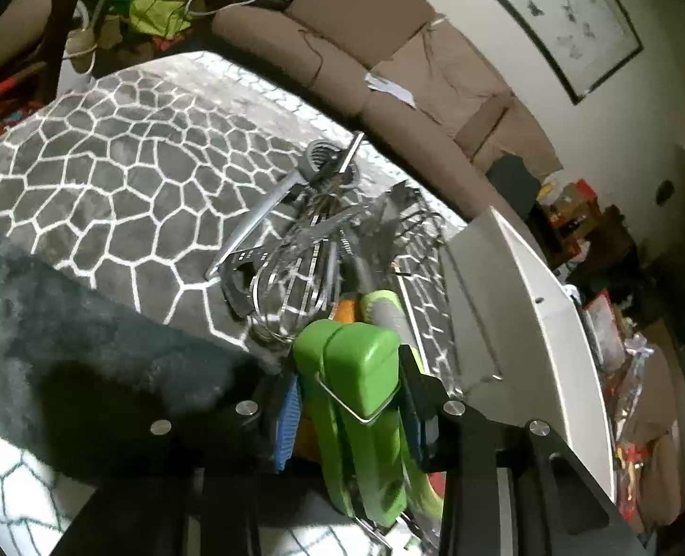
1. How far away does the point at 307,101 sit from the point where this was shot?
77.8 centimeters
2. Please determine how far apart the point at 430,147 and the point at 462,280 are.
75.9 centimeters
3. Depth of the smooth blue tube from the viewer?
not in this picture
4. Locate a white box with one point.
555,315
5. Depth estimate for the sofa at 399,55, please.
100.6 centimeters
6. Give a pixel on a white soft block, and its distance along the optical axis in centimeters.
not in this picture
